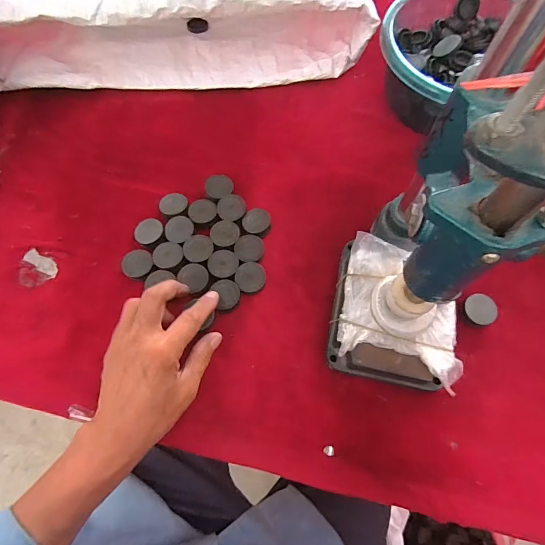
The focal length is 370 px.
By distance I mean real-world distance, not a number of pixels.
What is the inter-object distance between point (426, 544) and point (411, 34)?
861 mm

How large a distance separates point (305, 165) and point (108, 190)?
0.244 m

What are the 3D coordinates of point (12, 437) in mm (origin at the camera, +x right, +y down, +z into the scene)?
(-731, 462, 1027)

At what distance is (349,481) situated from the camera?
1.110 feet

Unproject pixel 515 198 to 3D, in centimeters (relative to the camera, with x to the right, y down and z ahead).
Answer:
(11.4, -3.5, 17.2)

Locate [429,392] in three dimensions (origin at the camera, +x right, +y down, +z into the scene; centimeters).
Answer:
(15.6, 11.8, 36.4)

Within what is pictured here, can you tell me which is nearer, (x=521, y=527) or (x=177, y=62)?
(x=521, y=527)

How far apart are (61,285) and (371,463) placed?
0.372 m

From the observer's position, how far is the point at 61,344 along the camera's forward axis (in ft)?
1.232

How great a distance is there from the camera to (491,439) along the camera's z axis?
1.114 ft

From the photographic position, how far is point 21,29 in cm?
48.5

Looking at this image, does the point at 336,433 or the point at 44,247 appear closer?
the point at 336,433

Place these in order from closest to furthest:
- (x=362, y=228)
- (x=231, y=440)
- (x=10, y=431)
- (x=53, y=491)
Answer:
(x=53, y=491), (x=231, y=440), (x=362, y=228), (x=10, y=431)

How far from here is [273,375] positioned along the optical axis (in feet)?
1.212

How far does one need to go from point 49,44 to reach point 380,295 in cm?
55.8

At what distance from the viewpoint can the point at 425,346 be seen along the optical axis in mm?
346

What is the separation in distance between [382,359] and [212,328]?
6.71 inches

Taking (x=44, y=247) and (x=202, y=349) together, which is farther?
(x=44, y=247)

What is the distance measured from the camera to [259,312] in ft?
1.274

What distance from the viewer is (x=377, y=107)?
0.486 meters

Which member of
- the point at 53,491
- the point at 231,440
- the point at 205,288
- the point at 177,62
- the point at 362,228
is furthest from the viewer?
the point at 177,62

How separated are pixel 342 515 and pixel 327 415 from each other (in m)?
0.267

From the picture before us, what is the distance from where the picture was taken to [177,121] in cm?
48.6
